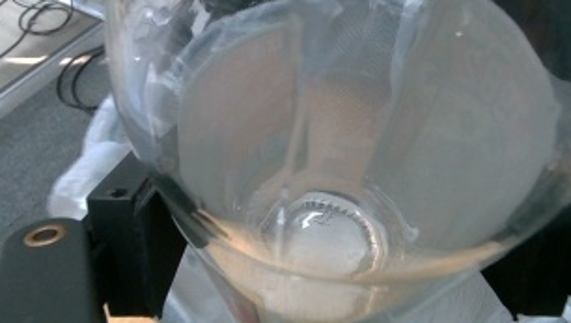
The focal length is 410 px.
**Question:** Give me the depth of the spot at column 13, row 98. I need it in meters.
**Answer:** About 1.56 m

**Question:** Give me the depth of the spot at column 79, row 62. I need it in meters.
**Answer:** About 1.66 m

**Question:** Give me the depth of the spot at column 60, row 62. I need it in meters.
**Answer:** About 1.66 m

**Question:** Give me the depth of the spot at column 40, row 146. I need it in meters.
**Answer:** About 1.41 m

**Question:** Give me the depth of the spot at column 32, row 101. I need it in meters.
**Answer:** About 1.55 m

**Question:** Give me the depth of the spot at column 49, row 258. I need it in meters.
**Answer:** About 0.07 m

**Question:** camera to the spot at column 51, row 185 distance pls
I need it in meters.
**Answer:** About 1.31 m

